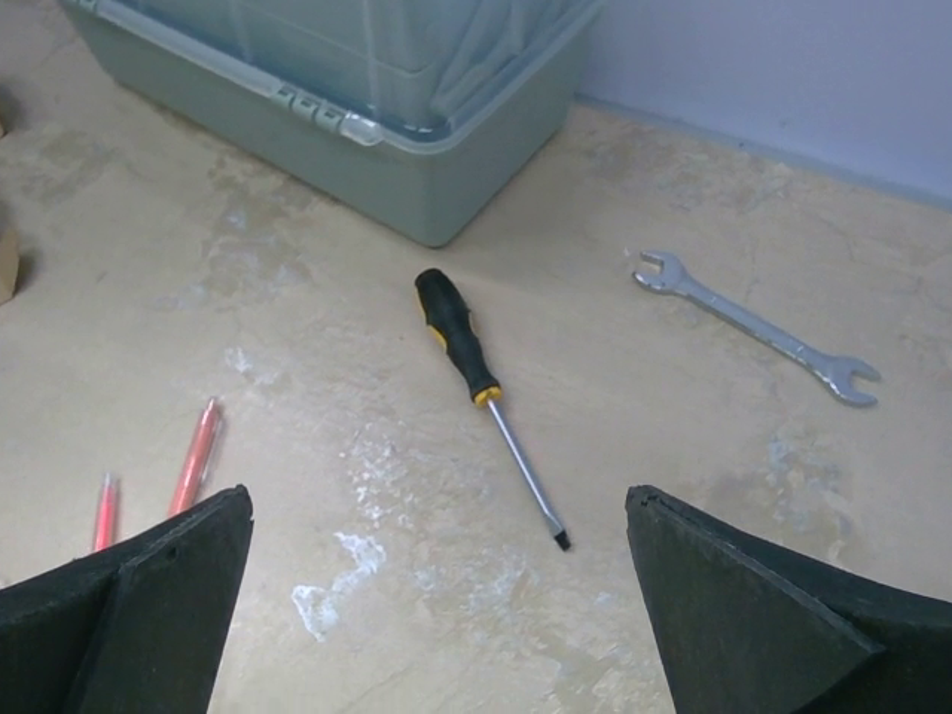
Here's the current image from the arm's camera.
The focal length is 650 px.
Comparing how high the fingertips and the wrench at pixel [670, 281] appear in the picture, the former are lower.
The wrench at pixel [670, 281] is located 13.8 inches from the end effector's fingertips.
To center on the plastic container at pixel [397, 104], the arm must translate left.
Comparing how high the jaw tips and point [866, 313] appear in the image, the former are lower.
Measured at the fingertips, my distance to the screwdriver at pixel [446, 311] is 10.8 inches.
